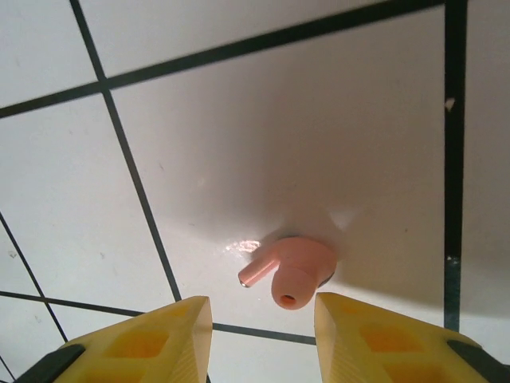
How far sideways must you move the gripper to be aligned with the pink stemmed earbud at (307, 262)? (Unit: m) 0.013 meters to the right.
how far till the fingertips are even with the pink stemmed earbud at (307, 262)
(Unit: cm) 0.6 centimeters.
